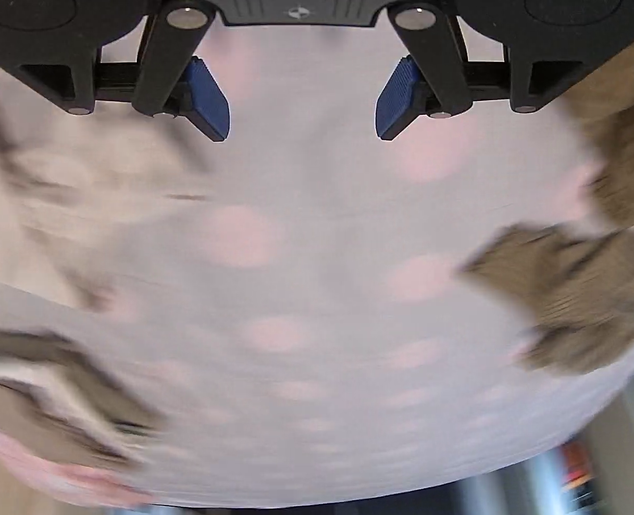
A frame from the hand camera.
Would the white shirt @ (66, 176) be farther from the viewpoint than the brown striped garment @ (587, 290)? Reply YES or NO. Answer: NO
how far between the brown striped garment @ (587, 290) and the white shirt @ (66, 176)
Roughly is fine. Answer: 53 centimetres
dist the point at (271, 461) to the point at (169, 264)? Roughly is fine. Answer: 64 centimetres
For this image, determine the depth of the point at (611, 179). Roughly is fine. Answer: 26 centimetres
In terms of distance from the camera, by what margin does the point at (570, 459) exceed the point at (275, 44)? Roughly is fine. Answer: 253 centimetres
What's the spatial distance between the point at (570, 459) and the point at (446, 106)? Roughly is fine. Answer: 411 centimetres
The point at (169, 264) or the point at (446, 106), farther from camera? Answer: the point at (169, 264)
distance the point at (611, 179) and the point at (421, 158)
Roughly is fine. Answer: 18 centimetres
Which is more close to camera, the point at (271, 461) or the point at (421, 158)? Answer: the point at (421, 158)
